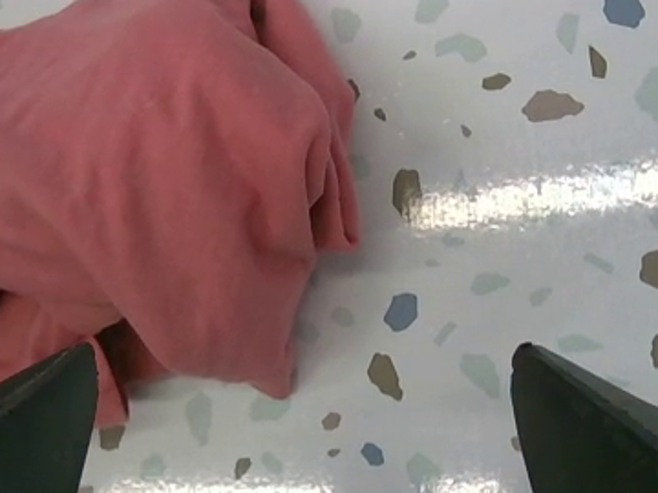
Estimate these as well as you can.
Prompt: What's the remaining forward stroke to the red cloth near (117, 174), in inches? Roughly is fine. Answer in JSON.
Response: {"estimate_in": 3}

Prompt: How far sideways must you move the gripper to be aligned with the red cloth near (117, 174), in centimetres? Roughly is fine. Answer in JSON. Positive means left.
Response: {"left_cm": 6}

